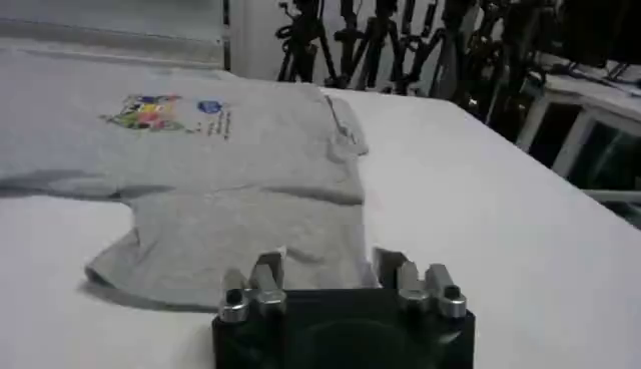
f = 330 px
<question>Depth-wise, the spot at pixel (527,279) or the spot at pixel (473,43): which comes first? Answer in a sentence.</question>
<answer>The spot at pixel (527,279) is in front.</answer>
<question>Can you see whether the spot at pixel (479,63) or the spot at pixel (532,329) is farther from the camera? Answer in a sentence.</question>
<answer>It's the spot at pixel (479,63).</answer>
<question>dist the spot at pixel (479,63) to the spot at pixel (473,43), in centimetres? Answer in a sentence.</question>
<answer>My estimate is 7.5 cm.</answer>
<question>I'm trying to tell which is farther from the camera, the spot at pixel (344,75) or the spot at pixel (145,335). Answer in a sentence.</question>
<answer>It's the spot at pixel (344,75).</answer>
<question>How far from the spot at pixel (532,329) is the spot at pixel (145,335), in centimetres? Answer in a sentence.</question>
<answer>That's roughly 21.5 cm.</answer>
